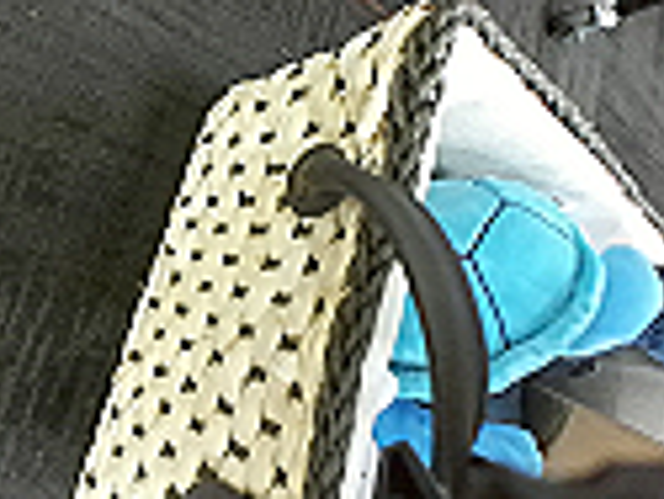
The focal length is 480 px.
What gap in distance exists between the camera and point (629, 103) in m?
1.12

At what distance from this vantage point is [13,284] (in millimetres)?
361

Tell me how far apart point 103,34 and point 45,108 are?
83 mm

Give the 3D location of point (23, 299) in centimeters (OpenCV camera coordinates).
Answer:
(-23.7, 3.9, 36.5)

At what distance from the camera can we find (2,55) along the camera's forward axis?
36.1cm

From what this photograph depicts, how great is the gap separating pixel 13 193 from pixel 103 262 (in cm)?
8.3

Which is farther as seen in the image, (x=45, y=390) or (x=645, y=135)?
(x=645, y=135)

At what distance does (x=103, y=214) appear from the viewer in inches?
15.82

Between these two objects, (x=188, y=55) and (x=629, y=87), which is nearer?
(x=188, y=55)

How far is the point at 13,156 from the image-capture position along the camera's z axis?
1.192 feet

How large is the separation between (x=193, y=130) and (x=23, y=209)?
0.525 feet

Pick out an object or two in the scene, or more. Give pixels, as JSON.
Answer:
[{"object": "dark handle", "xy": [427, 278]}]

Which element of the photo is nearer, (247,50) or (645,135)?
(247,50)

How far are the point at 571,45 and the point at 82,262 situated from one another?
0.95 metres

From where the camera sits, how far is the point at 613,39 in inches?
41.60

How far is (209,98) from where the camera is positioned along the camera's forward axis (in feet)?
1.52

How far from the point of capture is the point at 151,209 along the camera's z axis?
16.82 inches

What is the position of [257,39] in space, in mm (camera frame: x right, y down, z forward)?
(-77, -217, 498)
